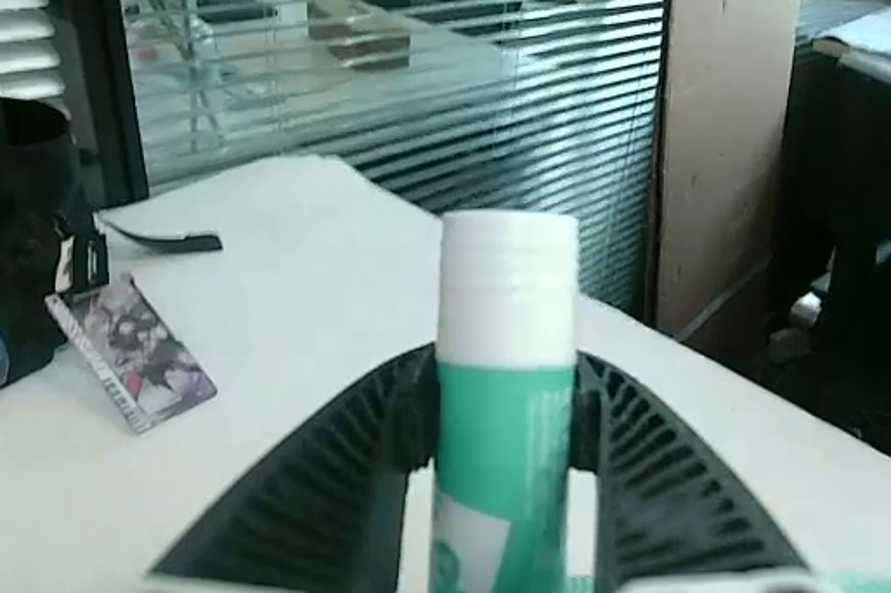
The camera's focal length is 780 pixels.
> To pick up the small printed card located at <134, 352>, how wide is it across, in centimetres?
5.1
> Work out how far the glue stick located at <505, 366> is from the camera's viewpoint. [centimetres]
12.3
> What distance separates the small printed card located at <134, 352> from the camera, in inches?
18.8
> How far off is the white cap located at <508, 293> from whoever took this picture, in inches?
4.9
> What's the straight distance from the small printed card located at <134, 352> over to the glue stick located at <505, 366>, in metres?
0.427
